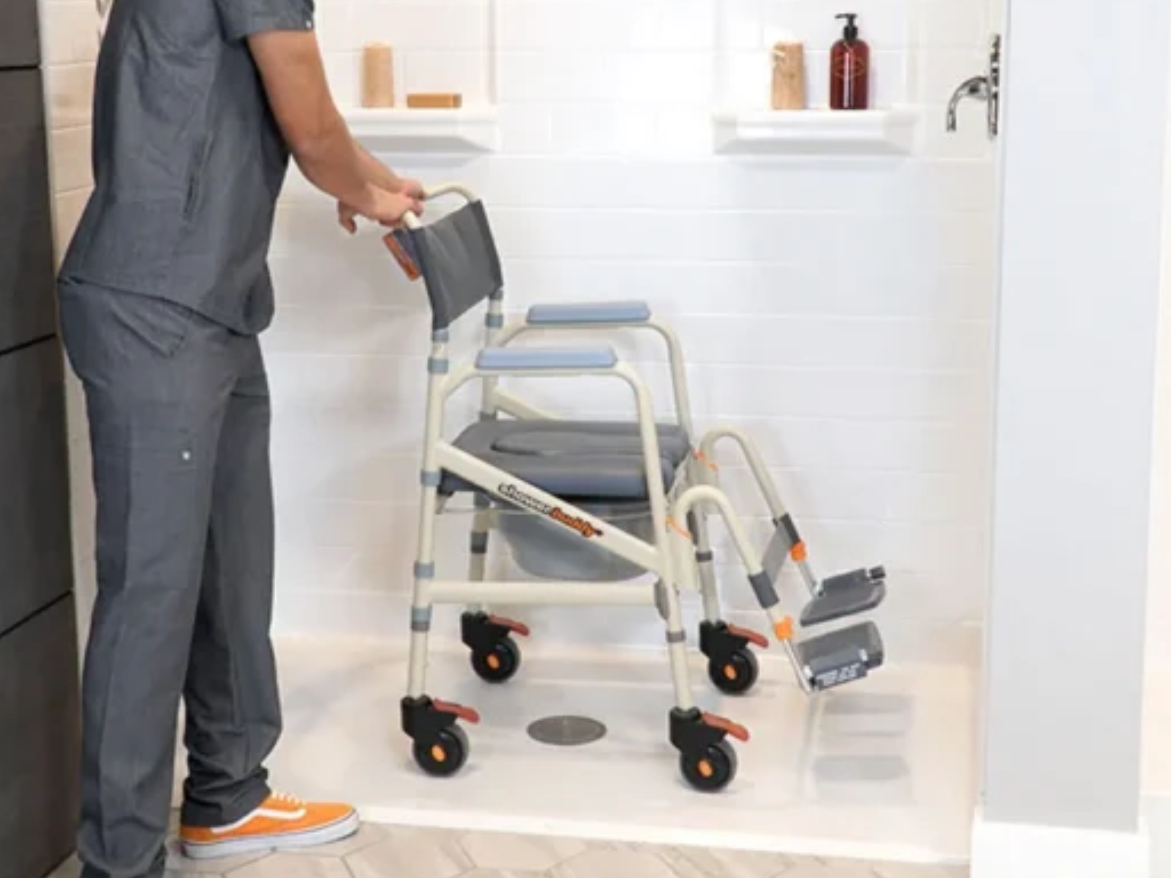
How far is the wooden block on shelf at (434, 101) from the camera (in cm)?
351.6
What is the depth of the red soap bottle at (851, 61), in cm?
338.3
